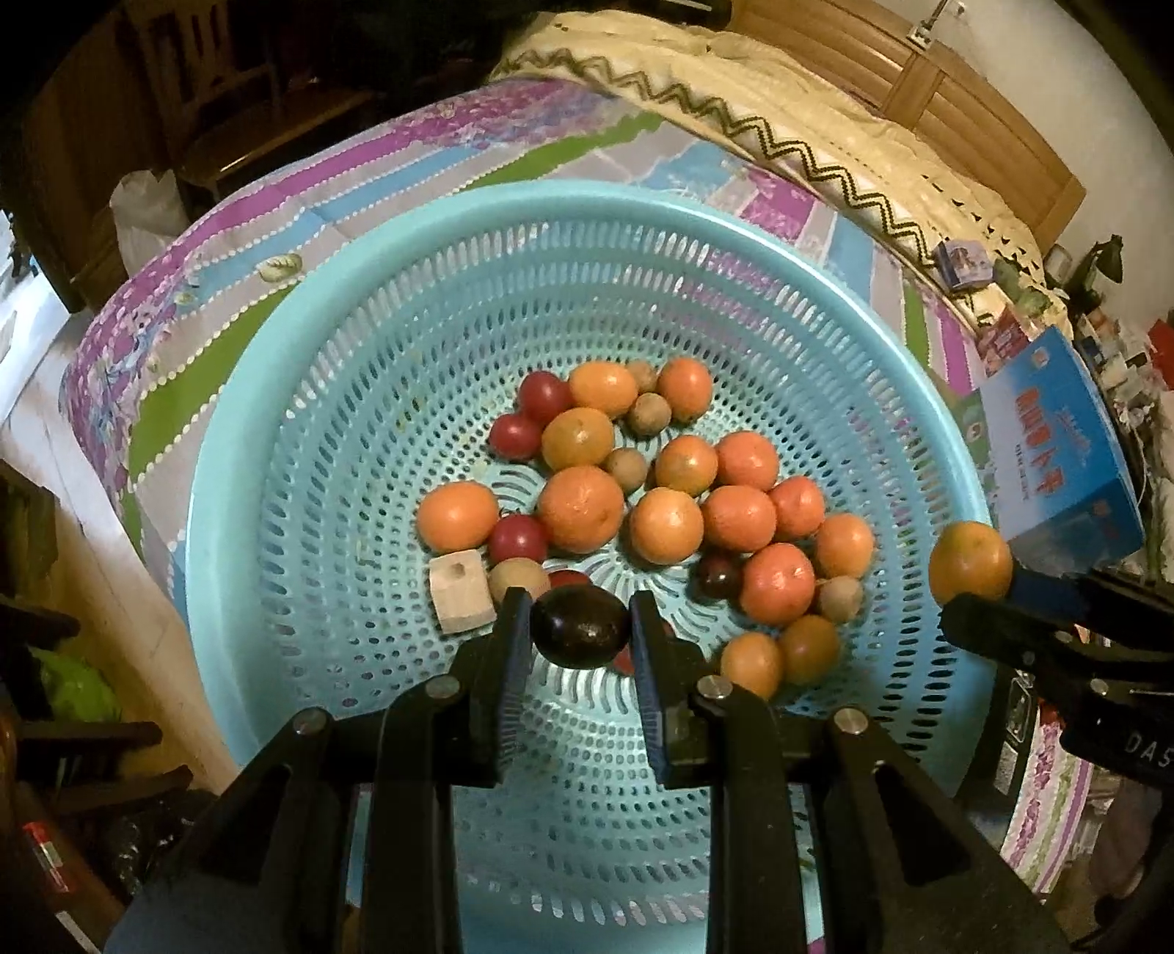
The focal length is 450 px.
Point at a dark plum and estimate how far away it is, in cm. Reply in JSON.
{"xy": [580, 630], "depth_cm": 10.9}
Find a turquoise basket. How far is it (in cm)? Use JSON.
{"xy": [309, 411], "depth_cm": 14.6}
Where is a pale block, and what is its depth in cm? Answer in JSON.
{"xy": [461, 591], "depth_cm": 18.1}
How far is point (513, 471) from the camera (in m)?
0.25
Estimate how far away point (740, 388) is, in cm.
28.4
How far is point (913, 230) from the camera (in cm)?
49.0
